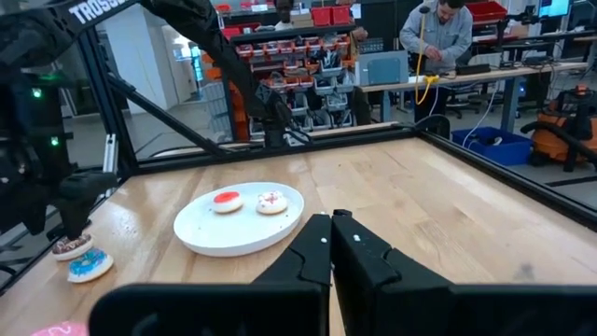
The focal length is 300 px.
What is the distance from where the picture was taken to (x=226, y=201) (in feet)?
1.601

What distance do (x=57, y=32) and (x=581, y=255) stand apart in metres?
0.654

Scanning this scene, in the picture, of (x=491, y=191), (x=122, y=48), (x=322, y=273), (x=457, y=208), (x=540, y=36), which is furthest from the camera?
(x=122, y=48)

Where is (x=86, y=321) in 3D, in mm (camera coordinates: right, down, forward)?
(-224, 160, 313)

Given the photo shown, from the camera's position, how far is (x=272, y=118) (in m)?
0.710

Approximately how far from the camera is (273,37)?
7.478ft

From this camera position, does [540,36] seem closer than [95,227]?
No

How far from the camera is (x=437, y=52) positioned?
87.20 inches

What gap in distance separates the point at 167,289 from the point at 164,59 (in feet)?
17.504

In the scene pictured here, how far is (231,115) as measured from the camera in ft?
8.267

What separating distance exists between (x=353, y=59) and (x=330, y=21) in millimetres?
329

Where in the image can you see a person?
(434, 33)

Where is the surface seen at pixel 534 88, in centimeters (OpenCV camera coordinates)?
(264.5, -91.1, 337.7)

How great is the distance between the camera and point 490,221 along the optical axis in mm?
401

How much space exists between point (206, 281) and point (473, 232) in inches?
13.21

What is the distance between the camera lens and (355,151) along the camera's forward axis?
2.377 ft

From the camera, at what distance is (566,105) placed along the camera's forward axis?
7.559 ft
